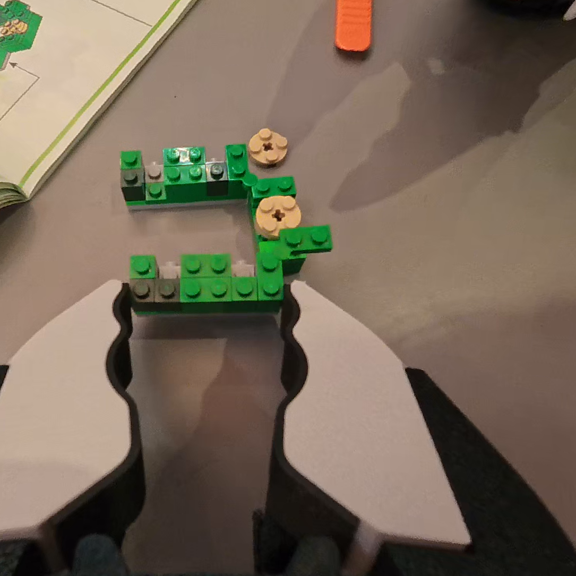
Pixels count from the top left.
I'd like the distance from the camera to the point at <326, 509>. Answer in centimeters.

roughly 6.6 centimeters

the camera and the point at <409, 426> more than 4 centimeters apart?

yes

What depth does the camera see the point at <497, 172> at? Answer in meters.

roughly 0.201 meters

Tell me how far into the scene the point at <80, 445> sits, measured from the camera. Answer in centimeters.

roughly 6.7 centimeters

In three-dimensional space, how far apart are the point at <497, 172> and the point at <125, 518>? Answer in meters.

roughly 0.193 meters

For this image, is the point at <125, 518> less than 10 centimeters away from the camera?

yes

